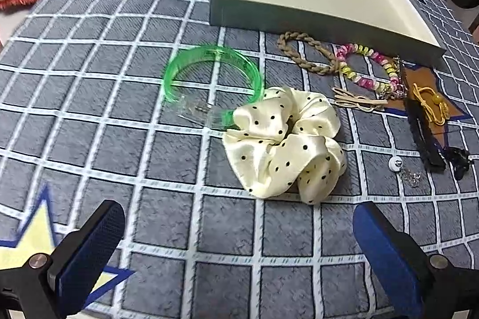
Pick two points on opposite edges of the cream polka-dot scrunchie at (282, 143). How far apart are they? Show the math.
Physical span ≈ 7.7 cm
Opposite edges: (223, 137), (342, 150)
Apparent span = sqrt((342 - 223)^2 + (150 - 137)^2) = 120 px
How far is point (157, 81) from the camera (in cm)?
21.3
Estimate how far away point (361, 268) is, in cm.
15.1
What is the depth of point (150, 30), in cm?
24.5
